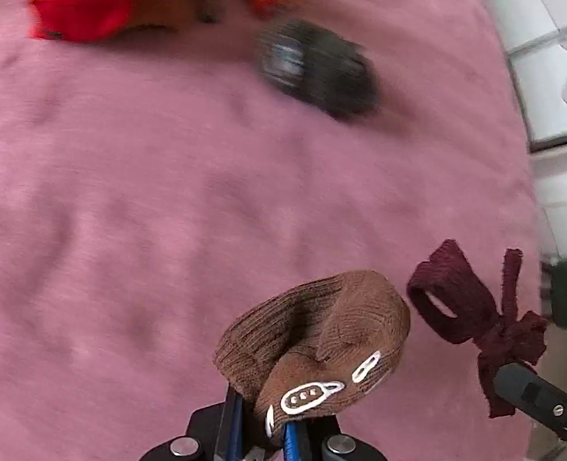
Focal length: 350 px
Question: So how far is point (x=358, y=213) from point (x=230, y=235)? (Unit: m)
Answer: 0.086 metres

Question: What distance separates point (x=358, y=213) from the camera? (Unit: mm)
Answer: 221 millimetres

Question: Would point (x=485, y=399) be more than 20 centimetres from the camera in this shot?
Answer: yes

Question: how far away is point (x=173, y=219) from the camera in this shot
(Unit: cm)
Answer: 17.1 centimetres

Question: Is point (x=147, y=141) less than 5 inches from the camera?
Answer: no

